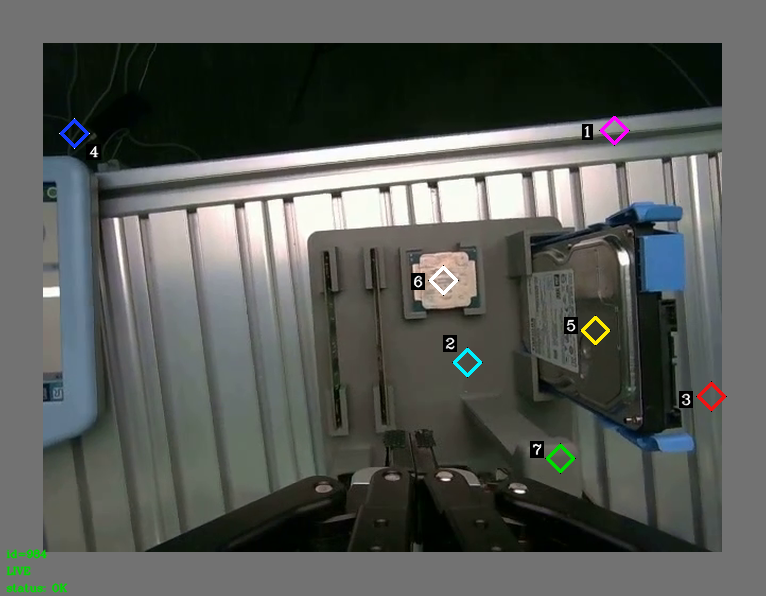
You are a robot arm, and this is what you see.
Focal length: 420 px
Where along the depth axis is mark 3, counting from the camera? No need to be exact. 0.35 m
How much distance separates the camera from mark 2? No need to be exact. 0.34 m
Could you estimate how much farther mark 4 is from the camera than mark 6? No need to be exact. 0.82 m
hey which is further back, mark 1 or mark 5 Mark 1
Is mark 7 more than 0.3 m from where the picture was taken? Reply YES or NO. NO
